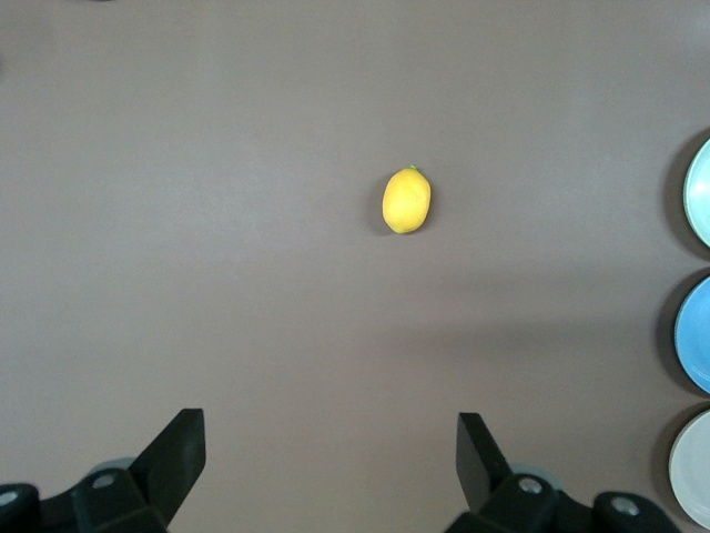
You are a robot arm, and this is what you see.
Question: From the camera's point of view, which is nearer: point (492, 499) or point (378, 443)?
Answer: Point (492, 499)

Question: Point (492, 499) is how far from point (689, 198)? Roughly is fine.
Answer: Roughly 666 millimeters

Question: Report the depth value at point (689, 198). Roughly is fine.
Answer: Roughly 590 millimeters

Question: How far away does point (69, 448) sit from the point where this was shot? Roughly is fine.
Answer: Roughly 661 millimeters

Question: What's the range from the camera to point (585, 21)? Roughly is fine.
Answer: Roughly 586 millimeters

Question: From where this photo was taken, how far away is point (120, 57)? Roughly is fine.
Answer: Roughly 607 millimeters

